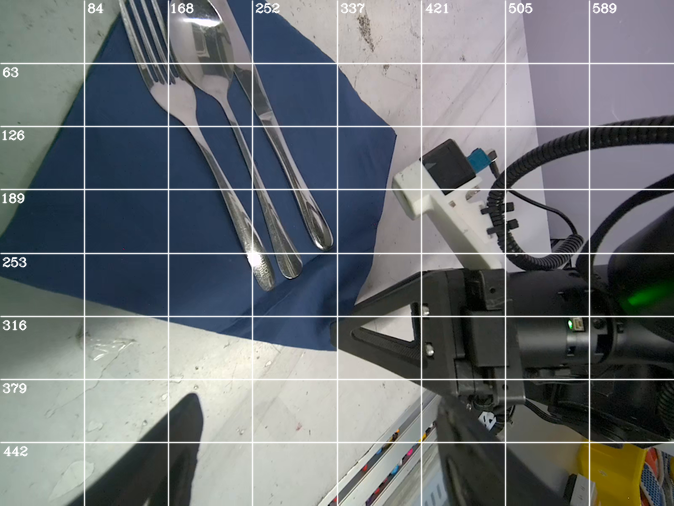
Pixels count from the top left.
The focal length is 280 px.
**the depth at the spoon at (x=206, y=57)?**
Roughly 0.164 metres.

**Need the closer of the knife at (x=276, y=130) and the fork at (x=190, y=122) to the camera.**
The fork.

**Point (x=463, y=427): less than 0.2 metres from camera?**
Yes.

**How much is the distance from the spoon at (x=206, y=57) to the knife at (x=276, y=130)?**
Roughly 0.055 metres.

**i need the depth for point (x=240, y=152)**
Roughly 0.179 metres.

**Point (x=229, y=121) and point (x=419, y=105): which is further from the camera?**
Point (x=419, y=105).

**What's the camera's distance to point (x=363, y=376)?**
Roughly 0.251 metres.

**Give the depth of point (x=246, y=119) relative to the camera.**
Roughly 0.181 metres.

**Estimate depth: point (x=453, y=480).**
Roughly 0.090 metres.

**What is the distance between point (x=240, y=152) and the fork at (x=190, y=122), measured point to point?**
Roughly 0.032 metres.

